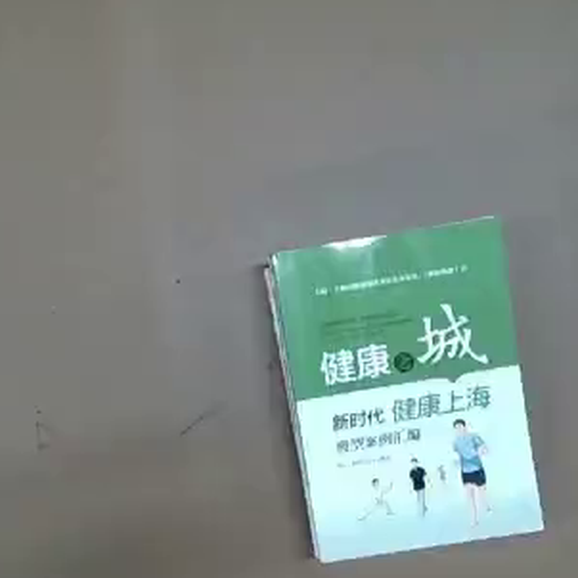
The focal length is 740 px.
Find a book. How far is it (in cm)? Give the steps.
Location: (397, 345)
Edge pixels: (381, 236), (431, 546)
Size in pixels = sqrt((431 - 381)^2 + (546 - 236)^2) = 314 px
Physical size ≈ 23.9 cm
Distance from the camera = focal length * physical size / size in pixels = 740 * 23.9 / 314 = 56.3 cm
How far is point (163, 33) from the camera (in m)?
0.590
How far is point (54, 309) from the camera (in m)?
0.601
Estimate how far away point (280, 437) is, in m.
0.605
